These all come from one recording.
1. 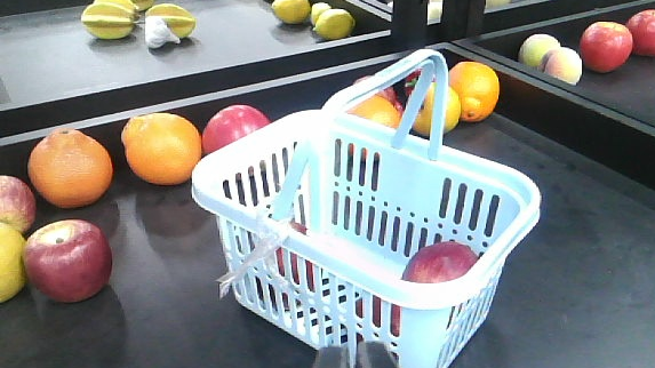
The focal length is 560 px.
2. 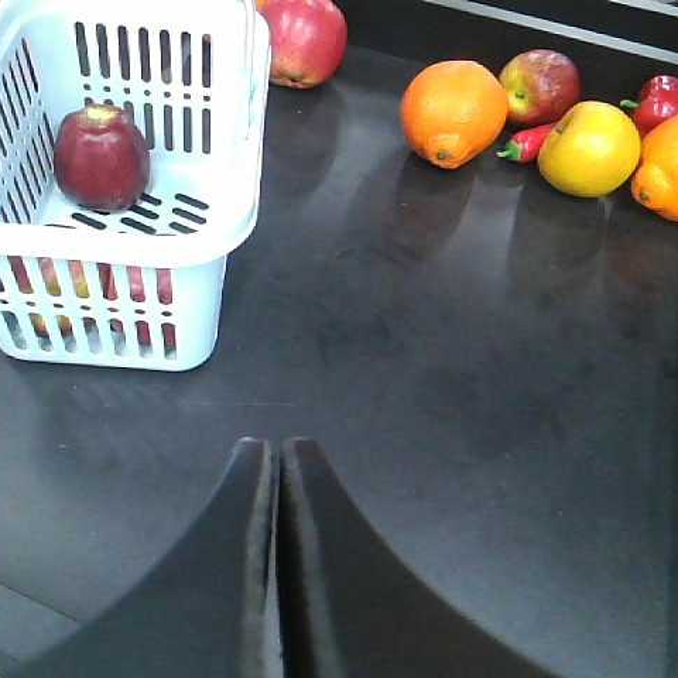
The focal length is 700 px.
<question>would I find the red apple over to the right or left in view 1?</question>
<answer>right</answer>
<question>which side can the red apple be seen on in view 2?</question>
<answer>left</answer>
